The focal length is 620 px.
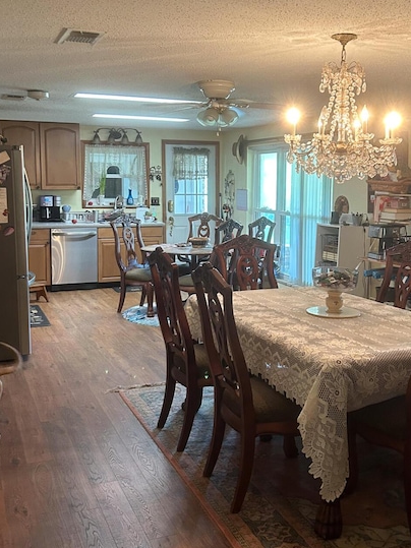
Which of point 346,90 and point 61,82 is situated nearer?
point 346,90

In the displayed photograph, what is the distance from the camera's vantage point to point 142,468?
10.6ft

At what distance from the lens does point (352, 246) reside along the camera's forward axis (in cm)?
601

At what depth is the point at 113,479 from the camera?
310 cm

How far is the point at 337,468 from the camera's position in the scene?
2.49 m

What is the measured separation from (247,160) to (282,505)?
637 cm

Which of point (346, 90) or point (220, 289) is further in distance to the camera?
point (346, 90)

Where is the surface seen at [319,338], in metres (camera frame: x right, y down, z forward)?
(0.52, 0.29, 2.82)

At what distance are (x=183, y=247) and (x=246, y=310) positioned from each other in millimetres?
3365

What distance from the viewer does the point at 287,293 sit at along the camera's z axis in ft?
13.0

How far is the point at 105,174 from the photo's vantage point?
8.71 metres

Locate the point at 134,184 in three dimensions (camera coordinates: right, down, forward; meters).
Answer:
(-1.00, -1.28, 8.89)

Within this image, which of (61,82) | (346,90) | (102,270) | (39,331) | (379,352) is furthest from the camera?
(102,270)

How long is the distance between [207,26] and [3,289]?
9.14 feet

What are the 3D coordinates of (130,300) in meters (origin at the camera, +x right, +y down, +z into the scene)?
(-0.88, 0.31, 7.52)

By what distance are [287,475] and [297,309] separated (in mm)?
874

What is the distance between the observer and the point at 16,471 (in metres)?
3.21

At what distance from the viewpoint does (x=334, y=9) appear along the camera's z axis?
272 centimetres

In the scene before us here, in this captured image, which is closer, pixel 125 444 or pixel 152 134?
pixel 125 444

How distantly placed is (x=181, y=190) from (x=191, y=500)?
6.65 meters

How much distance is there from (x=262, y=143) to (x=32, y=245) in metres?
3.22

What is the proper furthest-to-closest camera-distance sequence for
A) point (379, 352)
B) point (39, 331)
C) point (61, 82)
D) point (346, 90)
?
point (39, 331), point (61, 82), point (346, 90), point (379, 352)

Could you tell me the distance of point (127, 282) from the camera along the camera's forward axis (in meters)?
6.76
